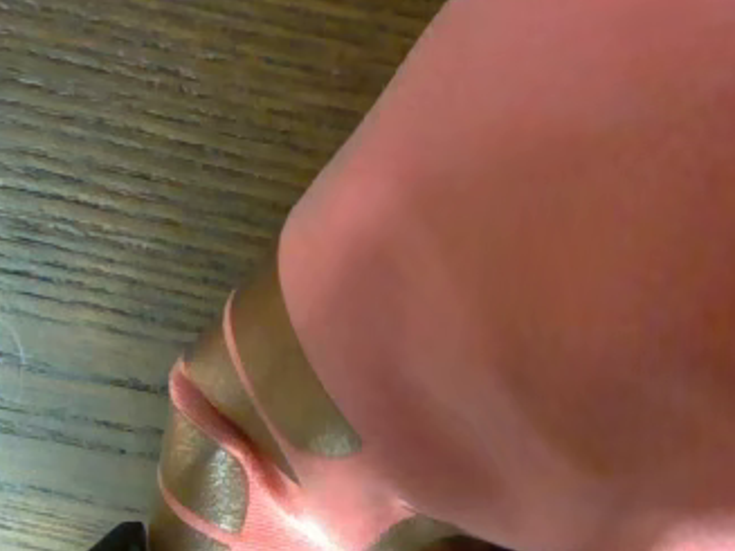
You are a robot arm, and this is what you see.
**Which of these two is further from the camera: the surface at <144, 66>, the surface at <86, 534>?**
surface at <86, 534>

**distance camera the surface at <531, 439>
Use centimetres. Leave out the unit.**
7.5

**How much distance lies between the surface at <144, 66> and the surface at <380, 174>, point to point (centimetres)? Leave out the unit.**
2.8

**Guess how far the surface at <48, 354> is from the lens. Use centimetres. Leave out the unit.**
9.1

**What's the distance to the surface at <549, 545> from the camera position (centimetres)? Leave out the unit.**
7.8

